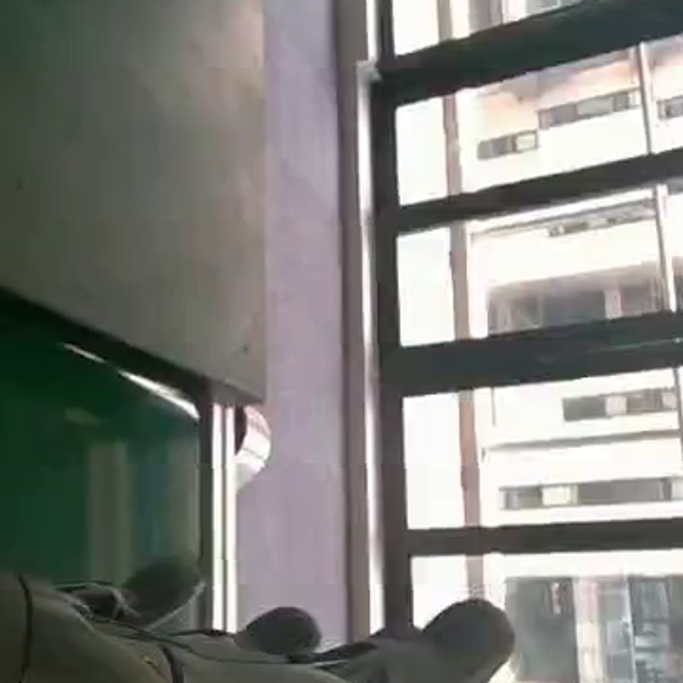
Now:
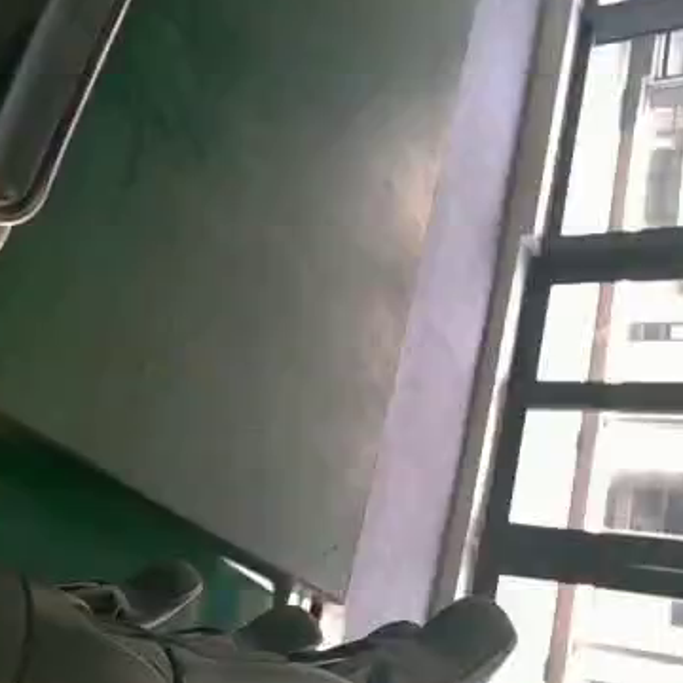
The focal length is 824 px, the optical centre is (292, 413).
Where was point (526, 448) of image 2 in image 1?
[403, 276]
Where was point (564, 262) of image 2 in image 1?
[403, 82]
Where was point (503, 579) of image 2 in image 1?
[408, 401]
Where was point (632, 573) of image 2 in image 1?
[520, 369]
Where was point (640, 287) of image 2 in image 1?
[480, 99]
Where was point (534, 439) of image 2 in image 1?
[408, 266]
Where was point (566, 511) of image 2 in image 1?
[451, 326]
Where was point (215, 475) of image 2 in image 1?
[113, 287]
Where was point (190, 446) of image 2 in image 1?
[82, 259]
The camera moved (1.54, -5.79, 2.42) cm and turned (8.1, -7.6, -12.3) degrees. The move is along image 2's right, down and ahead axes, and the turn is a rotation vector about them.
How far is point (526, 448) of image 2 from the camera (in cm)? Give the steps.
Same point in image 1: (403, 276)
Lens distortion: small
Corrected for the turn = (403, 276) rotated by (-8.1, 7.6, 12.3) degrees = (529, 430)
Shift in y = 430 − 448 = -18 px
Pixels from centre = 430 − 413 = 17 px
Depth = (focal length × move down − pixels from centre × move ahead) ÷ shift = (824 × (-5.79) − 17 × 2.42) ÷ (-18) = (-4770.96 − 41.14) ÷ (-18) = -4812.1 ÷ (-18) = 267.3 cm
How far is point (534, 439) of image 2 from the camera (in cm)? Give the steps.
Same point in image 1: (408, 266)
Lens distortion: small
Corrected for the turn = (408, 266) rotated by (-8.1, 7.6, 12.3) degrees = (536, 421)
Shift in y = 421 − 439 = -18 px
Pixels from centre = 421 − 413 = 8 px
Depth = (focal length × move down − pixels from centre × move ahead) ÷ shift = (824 × (-5.79) − 8 × 2.42) ÷ (-18) = (-4770.96 − 19.36) ÷ (-18) = -4790.32 ÷ (-18) = 266.1 cm
